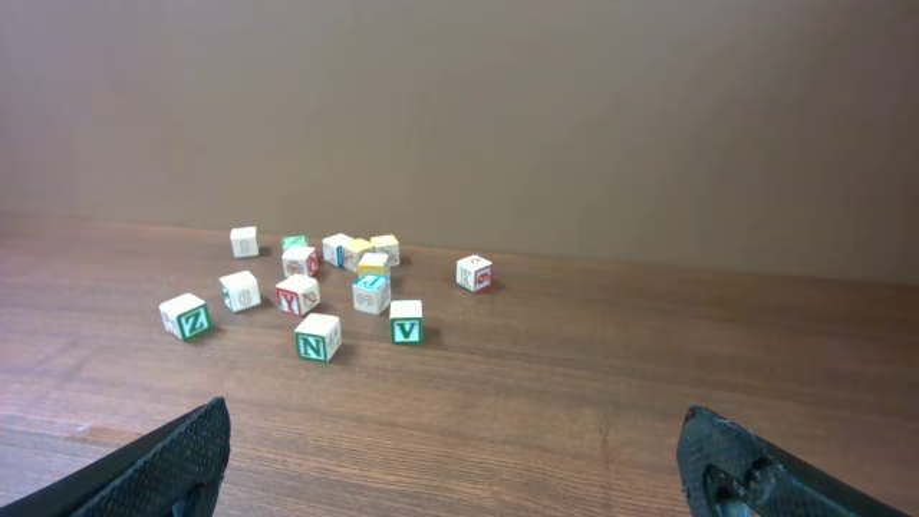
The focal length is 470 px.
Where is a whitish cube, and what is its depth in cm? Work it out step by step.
Pixel: (371, 287)
Edges: (371, 275), (371, 312)
Size in pixels = 312 − 275 = 37 px
Real size ≈ 3.9 cm
Distance = focal length × real size ÷ size in pixels = 470 × 3.9 ÷ 37 = 49.5 cm
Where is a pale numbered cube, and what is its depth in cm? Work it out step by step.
Pixel: (297, 289)
Edges: (277, 295), (319, 295)
Size in pixels = 319 − 277 = 42 px
Real size ≈ 4.2 cm
Distance = focal length × real size ÷ size in pixels = 470 × 4.2 ÷ 42 = 47.0 cm
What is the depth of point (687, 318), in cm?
49.3
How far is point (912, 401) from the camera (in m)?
0.383
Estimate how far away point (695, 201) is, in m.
0.574
